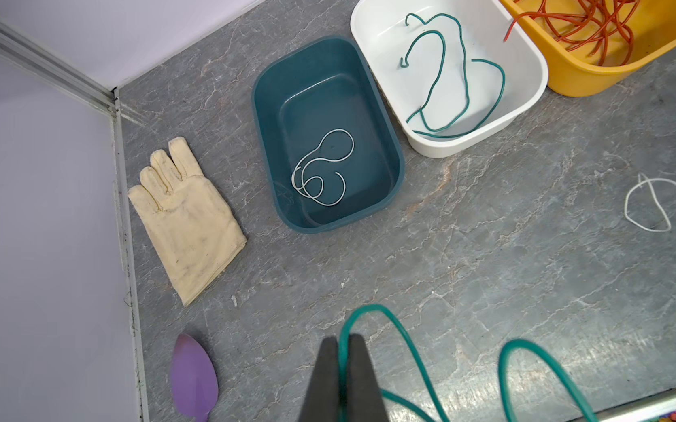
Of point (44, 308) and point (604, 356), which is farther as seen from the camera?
point (44, 308)

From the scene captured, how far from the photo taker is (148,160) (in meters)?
0.495

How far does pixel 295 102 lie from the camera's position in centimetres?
42.9

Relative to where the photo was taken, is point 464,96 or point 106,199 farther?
point 106,199

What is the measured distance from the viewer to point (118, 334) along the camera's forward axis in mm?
421

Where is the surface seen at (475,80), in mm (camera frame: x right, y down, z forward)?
(187, -168, 367)

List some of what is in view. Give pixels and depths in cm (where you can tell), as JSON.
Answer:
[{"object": "green cable", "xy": [413, 350]}, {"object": "purple trowel", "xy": [194, 375], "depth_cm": 38.0}]

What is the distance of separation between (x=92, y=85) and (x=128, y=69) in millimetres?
77

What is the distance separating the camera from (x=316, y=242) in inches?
15.04

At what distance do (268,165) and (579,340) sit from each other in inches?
15.30

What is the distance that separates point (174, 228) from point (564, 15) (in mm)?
621

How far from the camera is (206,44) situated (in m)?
0.520

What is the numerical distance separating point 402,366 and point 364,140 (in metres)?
0.273

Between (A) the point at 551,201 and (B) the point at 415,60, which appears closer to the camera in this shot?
(A) the point at 551,201

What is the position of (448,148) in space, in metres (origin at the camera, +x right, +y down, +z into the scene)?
(0.129, -0.069, 0.317)

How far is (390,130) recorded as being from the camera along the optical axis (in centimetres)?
31.7

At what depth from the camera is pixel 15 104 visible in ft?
1.420

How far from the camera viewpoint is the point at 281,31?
0.477m
